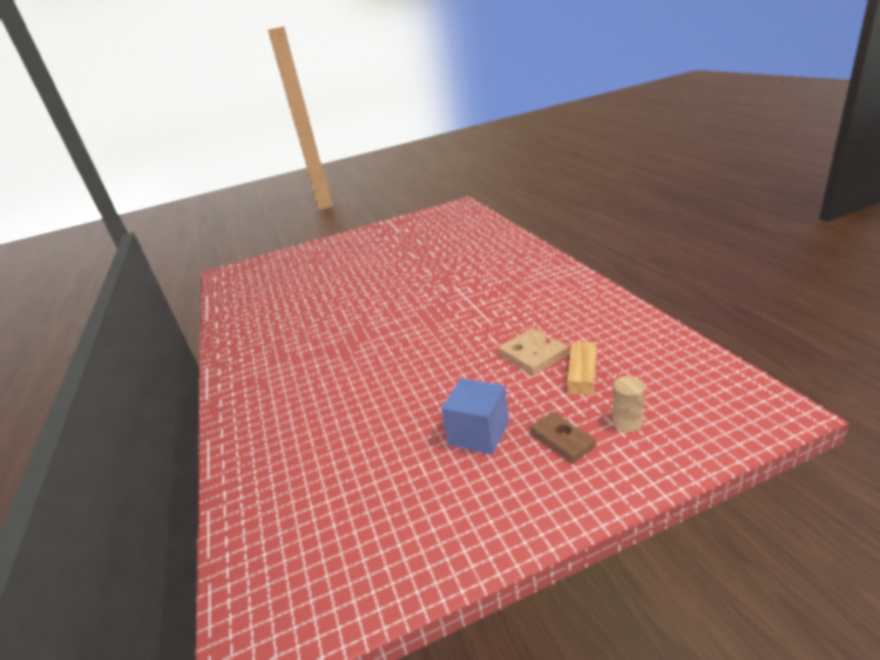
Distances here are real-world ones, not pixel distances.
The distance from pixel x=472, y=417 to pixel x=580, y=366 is 16.6 cm.
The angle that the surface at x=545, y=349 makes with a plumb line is 89°.
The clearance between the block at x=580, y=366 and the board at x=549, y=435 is 4.6 cm.
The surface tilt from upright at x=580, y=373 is 90°.
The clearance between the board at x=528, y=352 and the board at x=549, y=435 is 8.1 cm.
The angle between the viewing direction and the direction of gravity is 59°.
